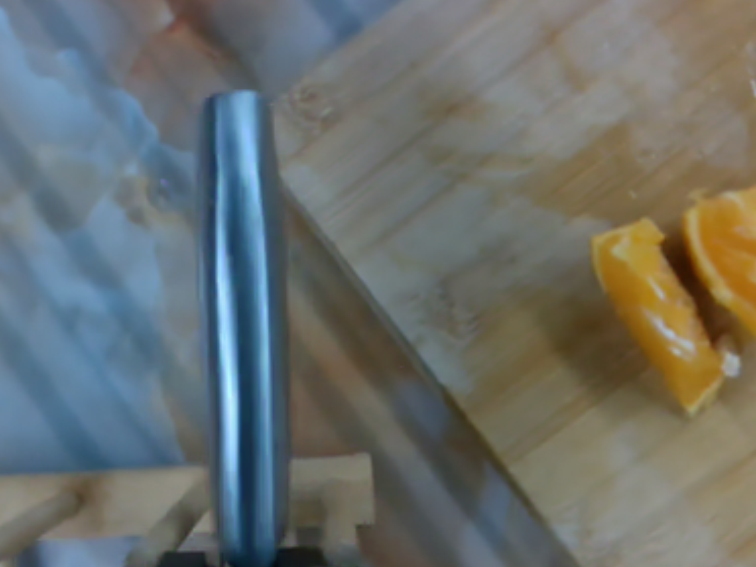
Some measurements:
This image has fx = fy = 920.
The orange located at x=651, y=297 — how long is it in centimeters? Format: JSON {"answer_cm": 5.9}
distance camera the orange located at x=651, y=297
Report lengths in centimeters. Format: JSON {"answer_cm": 26.5}
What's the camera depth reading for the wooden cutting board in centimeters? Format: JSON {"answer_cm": 28.8}
